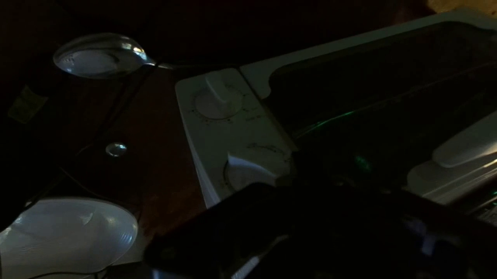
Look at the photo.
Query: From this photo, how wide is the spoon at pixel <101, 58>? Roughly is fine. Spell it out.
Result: Thirty-seven millimetres.
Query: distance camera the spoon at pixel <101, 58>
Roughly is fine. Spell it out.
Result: Two hundred twelve millimetres.
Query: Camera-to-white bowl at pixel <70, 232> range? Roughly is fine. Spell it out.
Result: Three hundred seventy-one millimetres.
